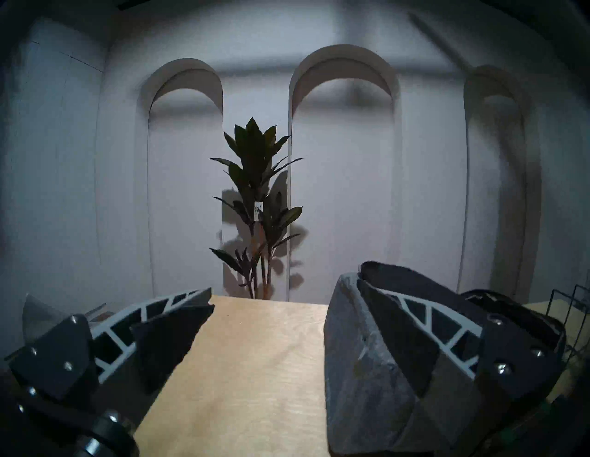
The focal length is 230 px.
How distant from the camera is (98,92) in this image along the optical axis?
1.601m

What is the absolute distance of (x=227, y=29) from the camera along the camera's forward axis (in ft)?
4.923

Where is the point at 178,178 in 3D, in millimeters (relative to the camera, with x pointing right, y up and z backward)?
(-954, 418, -1844)

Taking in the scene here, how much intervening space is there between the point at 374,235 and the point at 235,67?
165.8 cm

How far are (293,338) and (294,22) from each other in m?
2.025

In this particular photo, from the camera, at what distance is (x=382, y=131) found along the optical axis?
65.33 inches

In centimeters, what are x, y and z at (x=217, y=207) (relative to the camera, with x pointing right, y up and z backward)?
(-61.0, 16.1, -183.6)

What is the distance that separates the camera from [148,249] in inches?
76.12

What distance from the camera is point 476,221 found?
1.651 metres

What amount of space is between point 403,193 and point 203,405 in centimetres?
162.0

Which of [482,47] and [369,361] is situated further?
[482,47]

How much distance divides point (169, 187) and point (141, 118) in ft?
2.095

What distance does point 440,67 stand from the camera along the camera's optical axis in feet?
4.551

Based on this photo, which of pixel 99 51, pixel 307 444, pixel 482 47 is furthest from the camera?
pixel 99 51

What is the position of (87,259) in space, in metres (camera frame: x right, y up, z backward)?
(-1.753, -0.280, -1.665)

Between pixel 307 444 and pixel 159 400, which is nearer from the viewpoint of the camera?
pixel 307 444

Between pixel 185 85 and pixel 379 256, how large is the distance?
2165 mm

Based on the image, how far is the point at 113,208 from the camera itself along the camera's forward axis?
174.1 cm

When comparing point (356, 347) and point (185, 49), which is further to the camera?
point (185, 49)

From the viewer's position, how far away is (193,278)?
1.946 meters

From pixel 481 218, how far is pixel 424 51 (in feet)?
4.520

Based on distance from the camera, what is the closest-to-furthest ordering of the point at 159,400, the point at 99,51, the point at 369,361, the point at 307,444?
1. the point at 369,361
2. the point at 307,444
3. the point at 159,400
4. the point at 99,51

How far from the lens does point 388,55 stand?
1.422 meters
